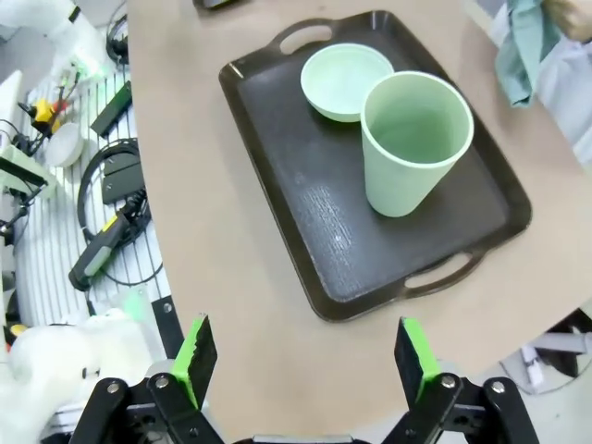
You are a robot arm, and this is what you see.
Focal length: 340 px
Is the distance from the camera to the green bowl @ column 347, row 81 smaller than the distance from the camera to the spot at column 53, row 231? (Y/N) Y
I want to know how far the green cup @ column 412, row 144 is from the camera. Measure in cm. I'd estimate 32.0 cm.
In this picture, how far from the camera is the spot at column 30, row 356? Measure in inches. Roughly 11.3 in.
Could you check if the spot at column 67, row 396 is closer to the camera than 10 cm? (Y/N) N
